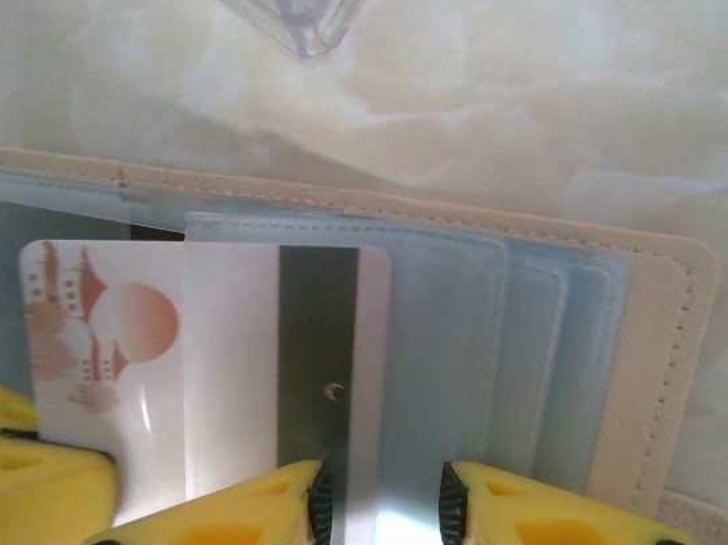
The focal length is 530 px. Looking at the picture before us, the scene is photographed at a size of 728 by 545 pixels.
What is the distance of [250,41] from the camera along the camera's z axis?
95mm

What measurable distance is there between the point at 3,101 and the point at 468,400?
0.116 meters

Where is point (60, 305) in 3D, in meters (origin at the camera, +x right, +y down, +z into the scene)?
(-0.050, 0.006, 0.089)

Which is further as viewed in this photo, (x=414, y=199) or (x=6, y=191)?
(x=6, y=191)

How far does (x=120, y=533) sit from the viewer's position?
6.6cm

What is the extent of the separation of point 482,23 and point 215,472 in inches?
3.49

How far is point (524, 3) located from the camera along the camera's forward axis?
0.257 ft

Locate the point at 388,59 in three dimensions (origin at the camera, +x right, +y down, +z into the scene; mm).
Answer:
(4, -35, 87)

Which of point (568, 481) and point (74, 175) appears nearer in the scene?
point (568, 481)

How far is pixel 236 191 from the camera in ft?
0.330

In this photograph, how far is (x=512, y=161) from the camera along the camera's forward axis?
0.083 m

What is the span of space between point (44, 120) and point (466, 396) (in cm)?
10.4

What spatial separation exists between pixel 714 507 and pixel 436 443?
46mm

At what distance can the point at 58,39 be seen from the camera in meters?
0.109

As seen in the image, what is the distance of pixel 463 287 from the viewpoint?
87mm

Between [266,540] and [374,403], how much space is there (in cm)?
3.2

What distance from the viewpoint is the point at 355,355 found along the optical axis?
89mm

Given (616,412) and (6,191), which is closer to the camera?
(616,412)

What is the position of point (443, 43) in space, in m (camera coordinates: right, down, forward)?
(0.013, -0.036, 0.083)

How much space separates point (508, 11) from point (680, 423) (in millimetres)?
70

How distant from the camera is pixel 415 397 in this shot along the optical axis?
0.091 meters
